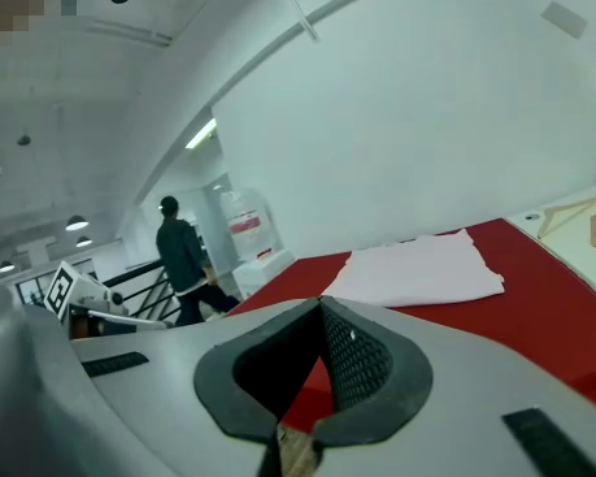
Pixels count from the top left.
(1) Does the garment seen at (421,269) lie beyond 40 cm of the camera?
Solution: yes
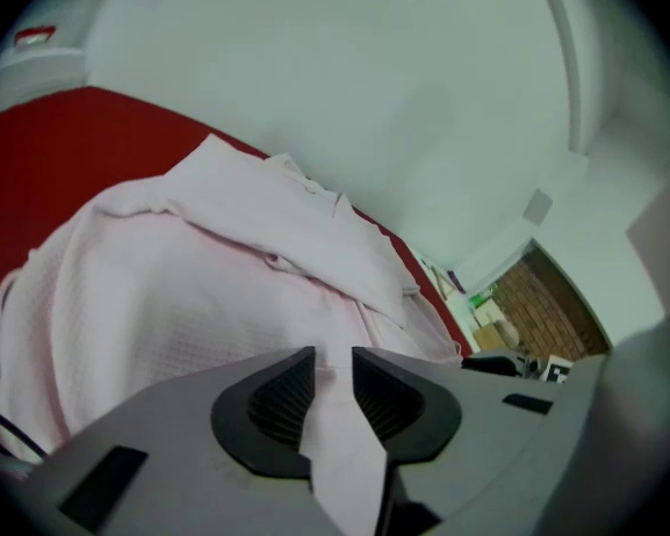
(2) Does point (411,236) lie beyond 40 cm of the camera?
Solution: yes
